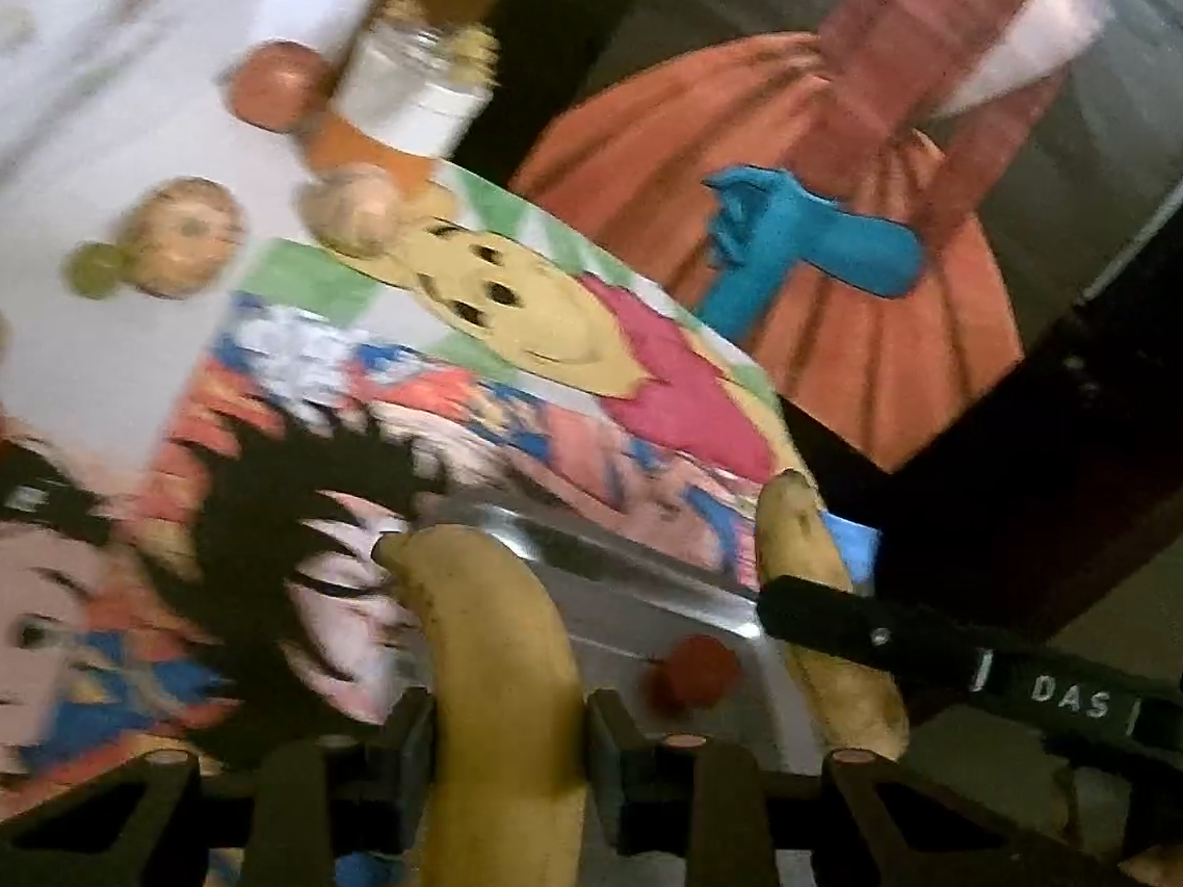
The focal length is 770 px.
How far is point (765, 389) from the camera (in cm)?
59.8
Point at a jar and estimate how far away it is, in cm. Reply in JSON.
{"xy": [399, 111], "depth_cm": 39.5}
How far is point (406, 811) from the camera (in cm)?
10.6
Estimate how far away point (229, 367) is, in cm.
29.8
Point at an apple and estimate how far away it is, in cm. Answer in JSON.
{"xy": [275, 82], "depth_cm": 41.2}
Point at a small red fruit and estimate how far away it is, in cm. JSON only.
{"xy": [694, 669], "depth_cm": 30.3}
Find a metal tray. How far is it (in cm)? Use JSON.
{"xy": [608, 573], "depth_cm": 33.5}
